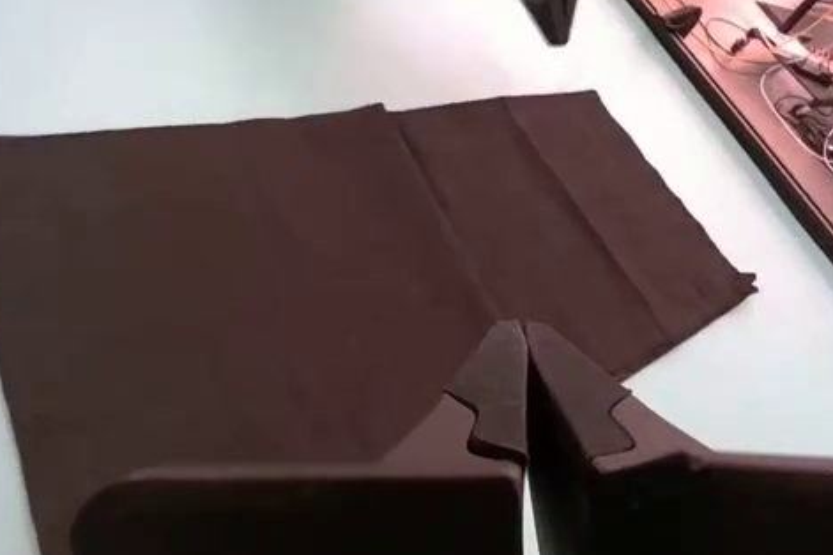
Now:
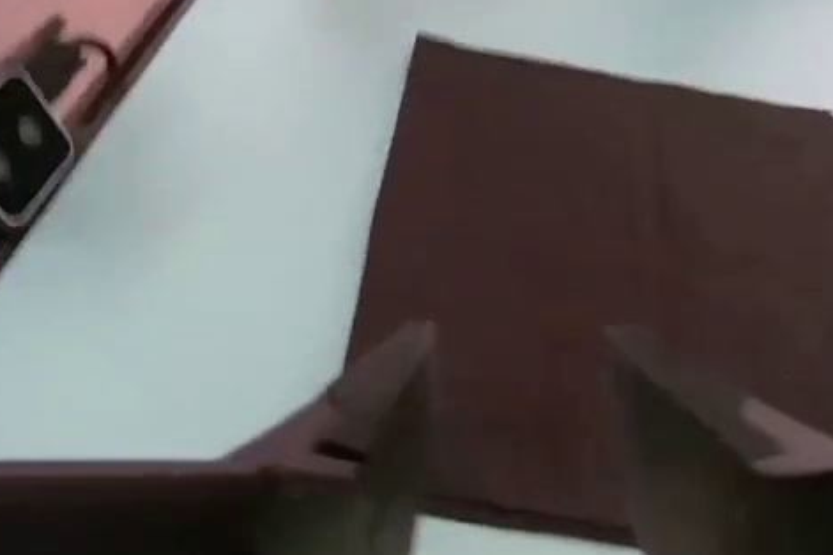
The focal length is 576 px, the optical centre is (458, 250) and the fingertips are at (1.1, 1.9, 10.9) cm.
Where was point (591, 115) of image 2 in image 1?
[182, 172]
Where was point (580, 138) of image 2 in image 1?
[178, 199]
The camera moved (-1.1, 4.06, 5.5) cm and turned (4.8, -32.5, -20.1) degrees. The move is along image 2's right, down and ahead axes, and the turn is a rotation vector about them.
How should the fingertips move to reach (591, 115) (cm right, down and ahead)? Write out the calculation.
Match in image 1: (182, 172)
Lens distortion: small
Corrected for the turn = (182, 172) rotated by (-4.8, 32.5, 20.1) degrees = (553, 198)
Shift in y = 198 - 115 = 83 px
Pixels from centre = 198 - 250 = -52 px
Depth = (focal length * move down - pixels from centre * move ahead) / shift = (576 * 4.06 - (-52) * 5.5) / 83 = (2338.56 - (-286)) / 83 = 2624.56 / 83 = 31.6 cm
Right of the camera = (x - centre x) * depth / focal length = (591 - 458) * 31.6 / 576 = 7.3 cm
Down from the camera = (y - centre y) * depth / focal length = (115 - 250) * 31.6 / 576 = -7.4 cm
Offset = (right, down, depth) - fingertips = (7.3, -7.4, 31.6) - (1.1, 1.9, 10.9) = (6.2, -9.3, 20.7) cm
Would closing now pinch that exact spot? no
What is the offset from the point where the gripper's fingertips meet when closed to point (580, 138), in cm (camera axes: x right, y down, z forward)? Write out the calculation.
Match in image 1: (178, 199)
Lens distortion: small
Corrected for the turn = (178, 199) rotated by (-4.8, 32.5, 20.1) degrees = (542, 221)
Shift in y = 221 - 138 = 83 px
Pixels from centre = 221 - 250 = -29 px
Depth = (focal length * move down - pixels from centre * move ahead) / shift = (576 * 4.06 - (-29) * 5.5) / 83 = (2338.56 - (-159.5)) / 83 = 2498.06 / 83 = 30.1 cm
Right of the camera = (x - centre x) * depth / focal length = (580 - 458) * 30.1 / 576 = 6.4 cm
Down from the camera = (y - centre y) * depth / focal length = (138 - 250) * 30.1 / 576 = -5.9 cm
Offset = (right, down, depth) - fingertips = (6.4, -5.9, 30.1) - (1.1, 1.9, 10.9) = (5.3, -7.8, 19.2) cm
Would closing now pinch that exact spot? no
